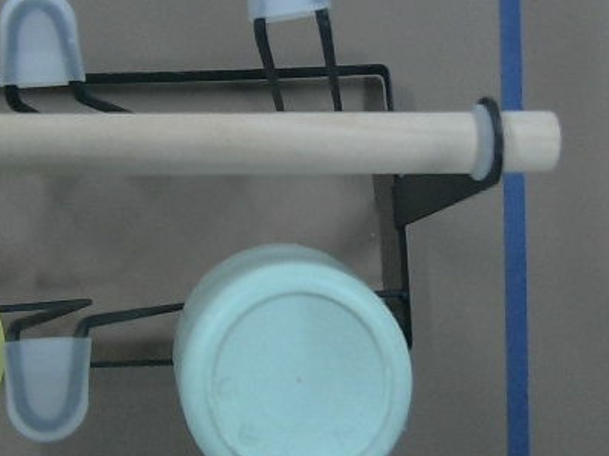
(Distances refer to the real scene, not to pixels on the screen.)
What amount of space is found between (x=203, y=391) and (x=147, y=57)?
21.5 centimetres

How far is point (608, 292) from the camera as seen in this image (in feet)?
1.102

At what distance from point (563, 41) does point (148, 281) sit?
0.230 metres

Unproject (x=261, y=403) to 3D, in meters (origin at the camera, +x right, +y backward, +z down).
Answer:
(-0.010, -0.172, 0.042)

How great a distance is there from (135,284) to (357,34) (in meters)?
0.161

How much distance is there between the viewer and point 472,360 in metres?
0.333

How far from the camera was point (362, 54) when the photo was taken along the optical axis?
342 millimetres

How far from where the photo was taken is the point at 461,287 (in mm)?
335

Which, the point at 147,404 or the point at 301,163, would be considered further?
the point at 147,404

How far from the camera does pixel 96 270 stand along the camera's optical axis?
0.332 meters

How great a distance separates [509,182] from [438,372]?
0.096 meters

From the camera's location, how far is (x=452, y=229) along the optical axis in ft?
1.105

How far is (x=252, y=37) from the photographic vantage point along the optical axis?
1.121 ft

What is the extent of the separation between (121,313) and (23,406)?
0.157 metres

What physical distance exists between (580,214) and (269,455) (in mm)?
226

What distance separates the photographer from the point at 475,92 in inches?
13.45

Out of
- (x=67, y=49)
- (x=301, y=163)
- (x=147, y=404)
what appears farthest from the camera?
(x=147, y=404)

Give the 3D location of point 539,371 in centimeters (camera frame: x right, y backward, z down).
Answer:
(10.9, -33.3, 6.7)

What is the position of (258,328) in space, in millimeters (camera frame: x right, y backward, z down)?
(-11, -173, 25)

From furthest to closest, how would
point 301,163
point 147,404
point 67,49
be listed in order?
1. point 147,404
2. point 67,49
3. point 301,163

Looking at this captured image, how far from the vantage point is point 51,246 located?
0.332 metres

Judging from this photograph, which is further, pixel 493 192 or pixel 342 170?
pixel 493 192

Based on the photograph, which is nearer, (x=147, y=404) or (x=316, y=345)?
(x=316, y=345)
